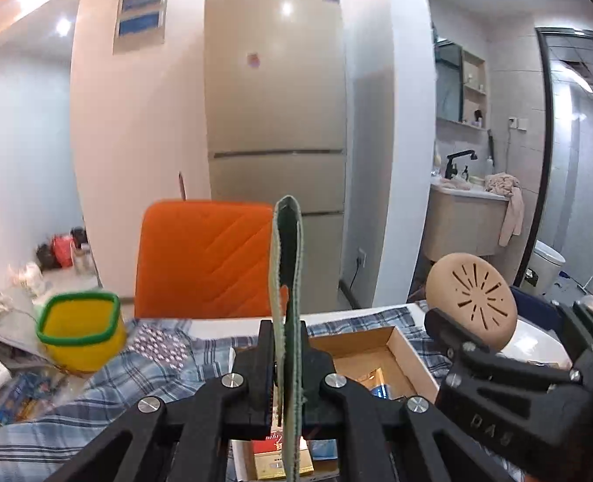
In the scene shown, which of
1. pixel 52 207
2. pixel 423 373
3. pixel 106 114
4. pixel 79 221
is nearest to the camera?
pixel 423 373

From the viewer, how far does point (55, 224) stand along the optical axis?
207.7 cm

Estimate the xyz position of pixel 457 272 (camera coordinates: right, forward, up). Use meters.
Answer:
(0.112, 0.162, -0.020)

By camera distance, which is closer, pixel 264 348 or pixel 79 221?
pixel 264 348

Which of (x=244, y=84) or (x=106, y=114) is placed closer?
(x=244, y=84)

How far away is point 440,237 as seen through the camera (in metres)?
1.32

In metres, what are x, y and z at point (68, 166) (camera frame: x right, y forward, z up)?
(-2.557, 2.140, 0.916)

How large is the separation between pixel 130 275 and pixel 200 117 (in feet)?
3.58

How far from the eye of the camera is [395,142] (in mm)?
1078

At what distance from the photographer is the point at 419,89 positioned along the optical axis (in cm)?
99.5

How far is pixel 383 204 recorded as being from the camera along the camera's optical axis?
124.2 centimetres

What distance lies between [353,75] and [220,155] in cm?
98.9

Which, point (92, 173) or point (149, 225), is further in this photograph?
point (92, 173)

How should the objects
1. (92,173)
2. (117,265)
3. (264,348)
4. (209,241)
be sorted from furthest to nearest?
(117,265), (92,173), (209,241), (264,348)

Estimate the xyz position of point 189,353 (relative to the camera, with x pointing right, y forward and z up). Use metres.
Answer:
(-0.158, 0.350, -0.166)

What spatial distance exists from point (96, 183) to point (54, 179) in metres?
1.66

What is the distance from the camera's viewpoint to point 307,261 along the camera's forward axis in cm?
113.2

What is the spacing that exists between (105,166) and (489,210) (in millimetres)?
2269

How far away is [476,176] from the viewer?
165.1cm

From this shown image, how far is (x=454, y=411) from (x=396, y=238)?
126.2 cm

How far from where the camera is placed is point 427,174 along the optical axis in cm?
116.2

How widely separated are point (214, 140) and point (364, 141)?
829 millimetres

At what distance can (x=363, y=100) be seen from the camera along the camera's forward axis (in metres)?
1.28
